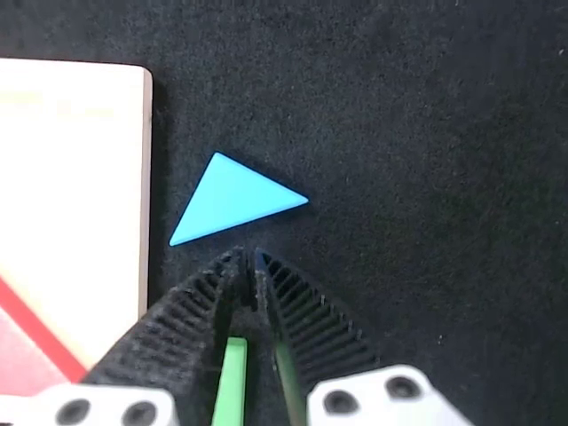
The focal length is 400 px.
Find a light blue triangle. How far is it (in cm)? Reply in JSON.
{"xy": [232, 207], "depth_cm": 13.0}
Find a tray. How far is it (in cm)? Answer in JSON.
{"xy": [81, 177], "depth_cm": 13.7}
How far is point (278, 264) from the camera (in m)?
0.123
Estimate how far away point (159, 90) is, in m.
0.136
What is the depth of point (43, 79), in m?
0.131
